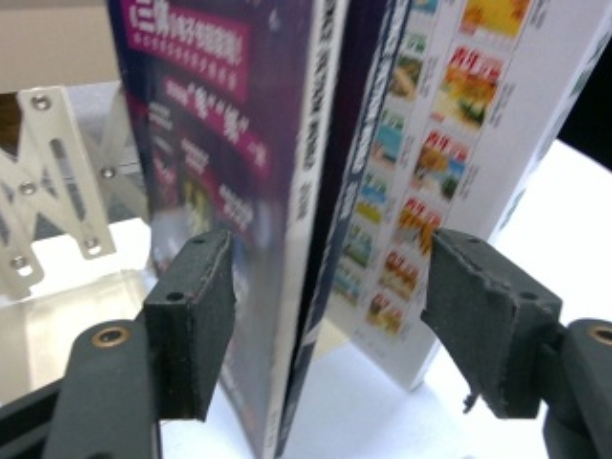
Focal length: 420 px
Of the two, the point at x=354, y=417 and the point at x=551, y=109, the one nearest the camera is the point at x=551, y=109.
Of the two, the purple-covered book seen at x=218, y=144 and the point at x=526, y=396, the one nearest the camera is the point at x=526, y=396.
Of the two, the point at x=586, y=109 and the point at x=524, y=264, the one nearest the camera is the point at x=524, y=264.
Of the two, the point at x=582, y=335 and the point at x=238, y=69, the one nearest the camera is the point at x=582, y=335.
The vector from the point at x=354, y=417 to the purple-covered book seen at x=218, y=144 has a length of 19 cm.
